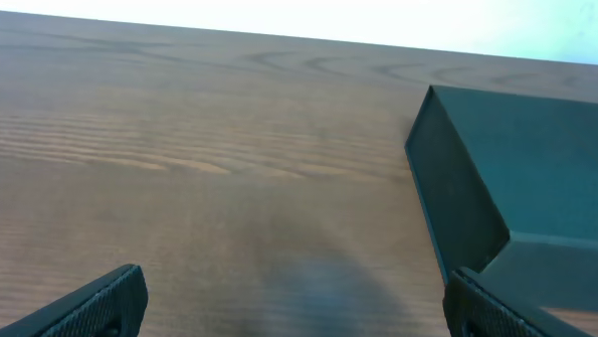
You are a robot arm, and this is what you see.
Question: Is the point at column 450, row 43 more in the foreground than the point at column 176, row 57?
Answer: No.

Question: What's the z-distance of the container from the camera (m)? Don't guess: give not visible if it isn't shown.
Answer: Approx. 0.248 m.

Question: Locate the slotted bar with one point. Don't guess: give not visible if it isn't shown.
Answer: not visible

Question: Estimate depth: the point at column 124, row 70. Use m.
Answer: Approx. 0.441 m.

